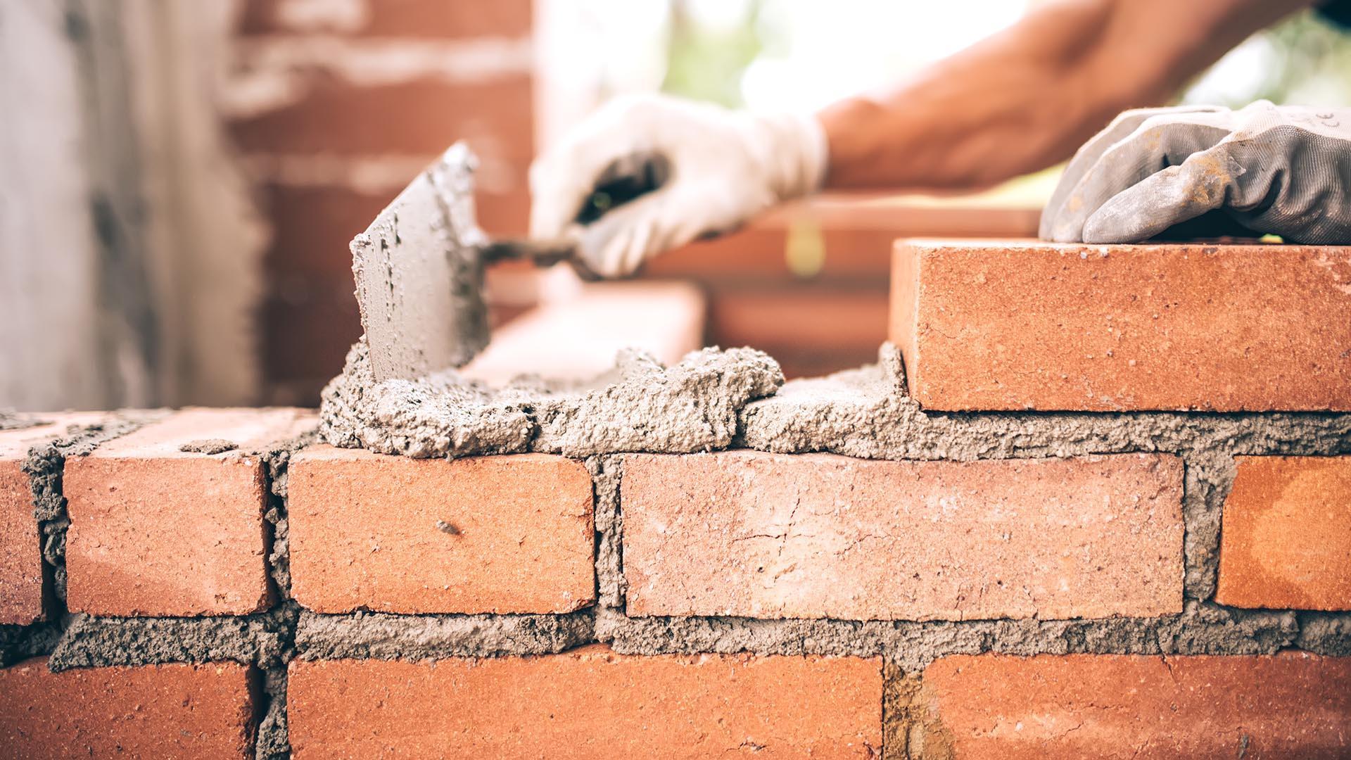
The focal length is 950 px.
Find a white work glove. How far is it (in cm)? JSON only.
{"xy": [687, 168], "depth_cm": 52.4}
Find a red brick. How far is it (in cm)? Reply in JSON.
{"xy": [587, 708], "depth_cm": 35.9}
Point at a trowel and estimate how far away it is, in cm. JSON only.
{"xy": [453, 261], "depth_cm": 44.2}
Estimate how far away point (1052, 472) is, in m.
0.35
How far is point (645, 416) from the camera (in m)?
0.35
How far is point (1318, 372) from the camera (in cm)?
33.9
